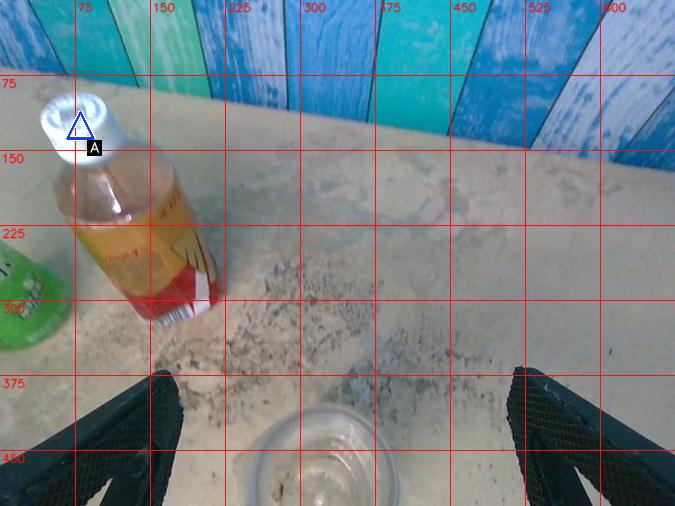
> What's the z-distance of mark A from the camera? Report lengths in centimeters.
about 19 cm
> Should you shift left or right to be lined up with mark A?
left
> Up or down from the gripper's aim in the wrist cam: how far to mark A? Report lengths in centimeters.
4 cm up
